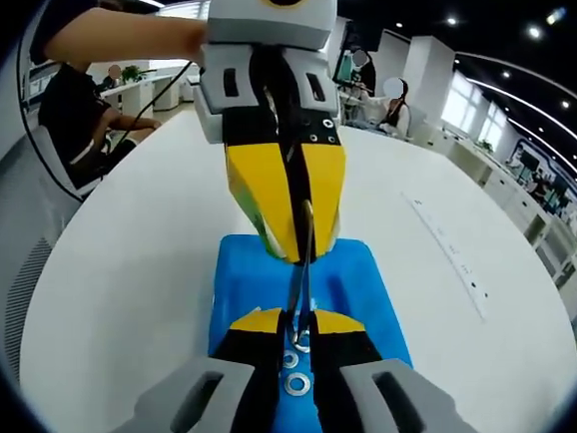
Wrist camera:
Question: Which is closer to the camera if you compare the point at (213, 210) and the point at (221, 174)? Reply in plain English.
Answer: The closer one is the point at (213, 210).

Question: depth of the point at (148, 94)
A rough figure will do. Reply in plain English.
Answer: I'd say 93 in.

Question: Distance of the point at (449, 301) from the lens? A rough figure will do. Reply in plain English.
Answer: Looks like 8 in.

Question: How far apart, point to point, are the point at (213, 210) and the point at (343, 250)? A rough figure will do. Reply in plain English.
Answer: Around 7 in.

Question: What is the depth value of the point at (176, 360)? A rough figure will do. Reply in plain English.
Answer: 5 in from the camera.

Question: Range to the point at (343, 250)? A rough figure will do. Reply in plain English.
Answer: About 7 in from the camera.

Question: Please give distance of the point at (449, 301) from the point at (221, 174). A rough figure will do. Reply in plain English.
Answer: Best guess: 15 in.

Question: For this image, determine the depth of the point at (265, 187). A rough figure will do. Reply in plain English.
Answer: About 3 in.

